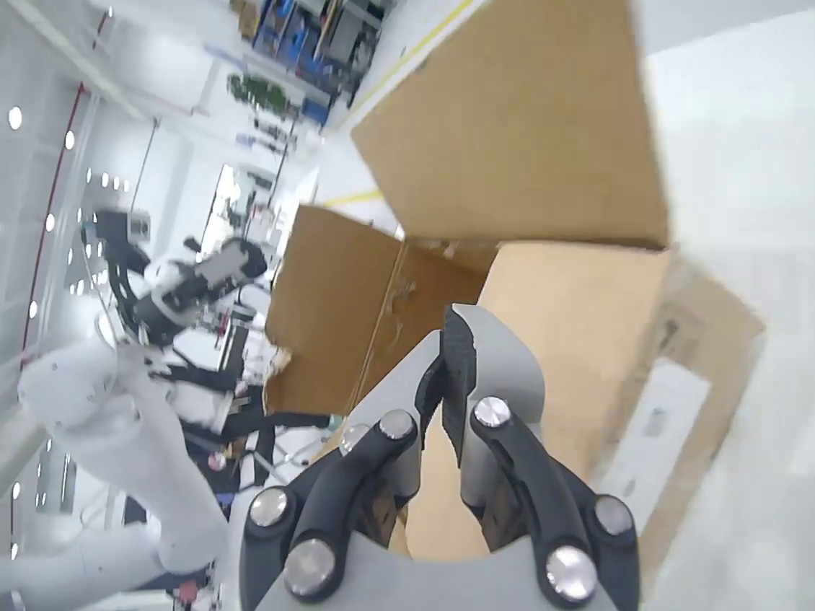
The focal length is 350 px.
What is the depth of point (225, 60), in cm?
461.6
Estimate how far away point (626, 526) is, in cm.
6.7
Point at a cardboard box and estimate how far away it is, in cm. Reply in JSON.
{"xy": [521, 141], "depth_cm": 17.5}
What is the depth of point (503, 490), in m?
0.079
